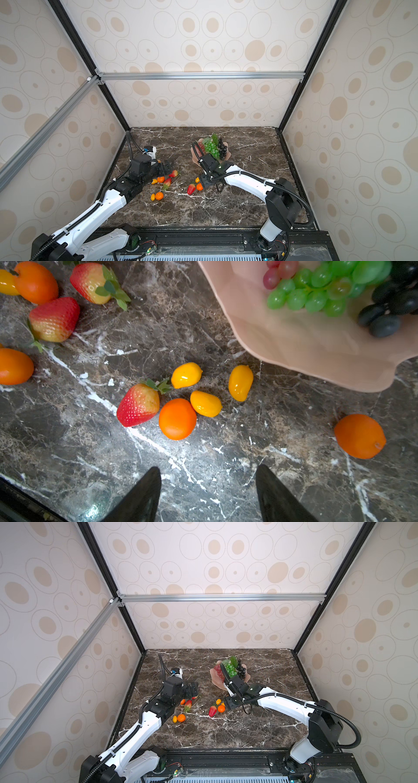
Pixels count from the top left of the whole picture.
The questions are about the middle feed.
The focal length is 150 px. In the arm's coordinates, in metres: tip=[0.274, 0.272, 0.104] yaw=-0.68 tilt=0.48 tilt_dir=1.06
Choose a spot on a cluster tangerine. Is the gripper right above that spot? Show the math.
Cluster tangerine: at (177, 419)
Going straight down, the gripper lands at: (213, 432)
Gap right in the picture: about -0.038 m
Gap up in the picture: about 0.020 m
Picture right, in the arm's axes = (cos(yaw), sin(yaw)) = (cos(-0.68), sin(-0.68)) = (0.778, -0.629)
Picture up, in the arm's axes = (-sin(yaw), cos(yaw)) = (0.629, 0.778)
Move = gap right * picture right + gap up * picture up = -0.038 * (0.778, -0.629) + 0.020 * (0.629, 0.778) = (-0.017, 0.039) m
New position = tip + move = (0.274, 0.272) + (-0.017, 0.039) = (0.257, 0.311) m
Distance to move = sqrt((-0.017)^2 + 0.039^2) = 0.043 m
Lined up (within 0.02 m)? 0.043 >= 0.02, so no
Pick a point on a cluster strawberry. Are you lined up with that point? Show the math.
Cluster strawberry: at (139, 405)
Going straight down, the gripper lands at: (213, 432)
Gap right in the picture: about -0.080 m
Gap up in the picture: about 0.033 m
Picture right, in the arm's axes = (cos(yaw), sin(yaw)) = (cos(-0.68), sin(-0.68)) = (0.778, -0.629)
Picture up, in the arm's axes = (-sin(yaw), cos(yaw)) = (0.629, 0.778)
Move = gap right * picture right + gap up * picture up = -0.080 * (0.778, -0.629) + 0.033 * (0.629, 0.778) = (-0.041, 0.076) m
New position = tip + move = (0.274, 0.272) + (-0.041, 0.076) = (0.233, 0.348) m
Distance to move = sqrt((-0.041)^2 + 0.076^2) = 0.086 m
Lined up (within 0.02 m)? 0.086 >= 0.02, so no
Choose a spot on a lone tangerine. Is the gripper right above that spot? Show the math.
Lone tangerine: at (359, 436)
Going straight down, the gripper lands at: (213, 432)
Gap right in the picture: about 0.152 m
Gap up in the picture: about 0.006 m (measured parallel to the ground, though from here the point appears below the landing spot)
Picture right, in the arm's axes = (cos(yaw), sin(yaw)) = (cos(-0.68), sin(-0.68)) = (0.778, -0.629)
Picture up, in the arm's axes = (-sin(yaw), cos(yaw)) = (0.629, 0.778)
Move = gap right * picture right + gap up * picture up = 0.152 * (0.778, -0.629) + 0.006 * (0.629, 0.778) = (0.122, -0.091) m
New position = tip + move = (0.274, 0.272) + (0.122, -0.091) = (0.396, 0.181) m
Distance to move = sqrt(0.122^2 + (-0.091)^2) = 0.152 m
Lined up (within 0.02 m)? 0.152 >= 0.02, so no
